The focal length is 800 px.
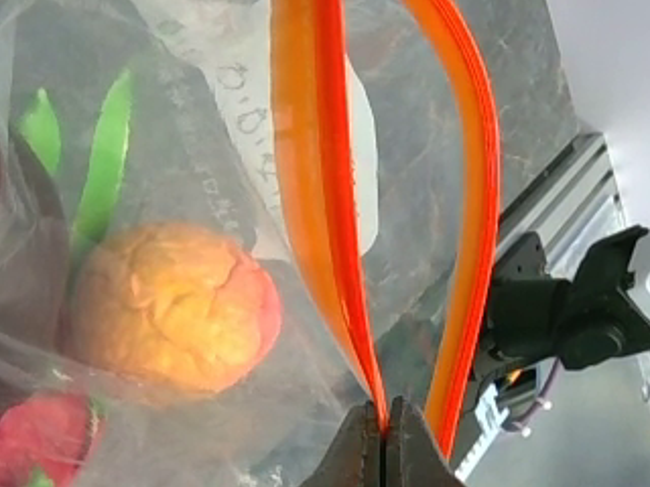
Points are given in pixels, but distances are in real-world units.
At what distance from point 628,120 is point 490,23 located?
0.761 feet

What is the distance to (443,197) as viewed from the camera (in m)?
0.61

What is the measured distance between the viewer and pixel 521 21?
727 mm

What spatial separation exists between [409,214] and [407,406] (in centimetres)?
44.3

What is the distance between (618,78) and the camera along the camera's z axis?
806 millimetres

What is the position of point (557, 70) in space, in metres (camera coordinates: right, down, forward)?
(0.227, -0.168, 0.777)

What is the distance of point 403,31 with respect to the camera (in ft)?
1.92

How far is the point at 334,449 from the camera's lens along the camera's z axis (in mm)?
115

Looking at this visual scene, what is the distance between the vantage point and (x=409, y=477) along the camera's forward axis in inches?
3.98

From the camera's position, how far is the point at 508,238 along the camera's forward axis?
2.238 ft

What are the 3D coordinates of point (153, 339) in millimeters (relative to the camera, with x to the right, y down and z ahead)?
(-59, 34, 279)

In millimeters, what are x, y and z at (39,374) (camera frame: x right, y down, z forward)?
(-104, 48, 297)

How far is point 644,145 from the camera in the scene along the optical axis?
826mm

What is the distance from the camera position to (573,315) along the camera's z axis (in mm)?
552
